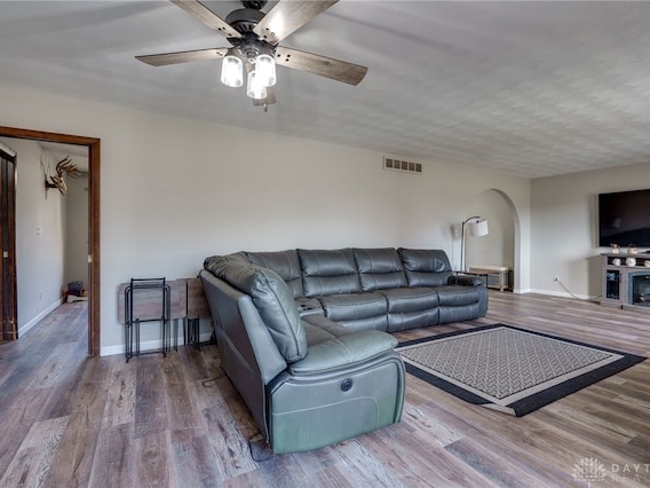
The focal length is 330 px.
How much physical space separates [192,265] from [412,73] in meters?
2.94

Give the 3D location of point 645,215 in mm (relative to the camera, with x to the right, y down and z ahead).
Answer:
(5355, -468, 5418)

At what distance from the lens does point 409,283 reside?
4632 mm

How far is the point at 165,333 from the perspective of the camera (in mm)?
3460

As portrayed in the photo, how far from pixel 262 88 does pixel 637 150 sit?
18.8ft

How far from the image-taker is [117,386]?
2617 mm

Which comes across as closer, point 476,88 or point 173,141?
point 476,88

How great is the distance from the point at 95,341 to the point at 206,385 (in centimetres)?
147

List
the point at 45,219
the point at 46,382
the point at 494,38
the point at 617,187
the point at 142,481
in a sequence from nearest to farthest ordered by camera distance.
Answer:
the point at 142,481, the point at 494,38, the point at 46,382, the point at 45,219, the point at 617,187

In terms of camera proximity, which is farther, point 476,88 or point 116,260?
point 116,260

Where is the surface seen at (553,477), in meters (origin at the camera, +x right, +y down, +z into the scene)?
(1.10, 1.12, 1.58)

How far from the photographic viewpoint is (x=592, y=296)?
611 centimetres

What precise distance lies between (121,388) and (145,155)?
2.27 m

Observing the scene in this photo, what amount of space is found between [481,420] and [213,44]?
3.10 meters

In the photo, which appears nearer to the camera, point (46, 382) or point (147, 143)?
point (46, 382)

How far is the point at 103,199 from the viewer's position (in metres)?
3.35

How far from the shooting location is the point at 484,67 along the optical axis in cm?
253

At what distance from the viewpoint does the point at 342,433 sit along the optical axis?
1816mm

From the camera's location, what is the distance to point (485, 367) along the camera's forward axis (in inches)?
115

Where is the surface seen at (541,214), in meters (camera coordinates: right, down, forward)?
(4.55, -0.61, 6.86)

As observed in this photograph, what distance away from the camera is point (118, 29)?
7.02ft

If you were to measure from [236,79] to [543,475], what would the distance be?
254 cm

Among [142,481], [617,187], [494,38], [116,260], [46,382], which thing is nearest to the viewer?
[142,481]
